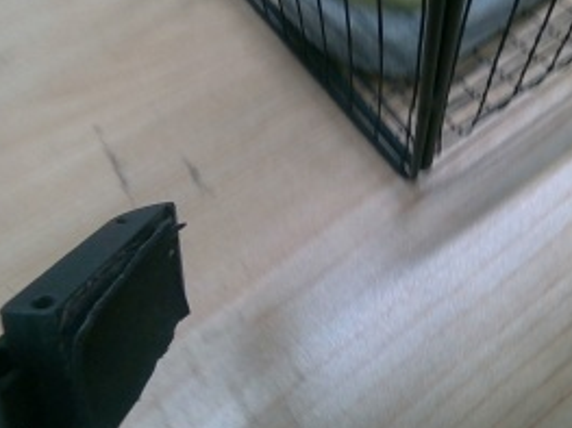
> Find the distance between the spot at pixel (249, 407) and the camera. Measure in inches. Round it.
5 in from the camera.
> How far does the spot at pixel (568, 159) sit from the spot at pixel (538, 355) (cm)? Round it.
That's roughly 6 cm.
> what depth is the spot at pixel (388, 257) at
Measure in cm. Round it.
Its depth is about 13 cm.
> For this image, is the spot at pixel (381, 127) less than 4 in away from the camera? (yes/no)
No.
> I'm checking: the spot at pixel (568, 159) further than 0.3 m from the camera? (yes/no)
No.
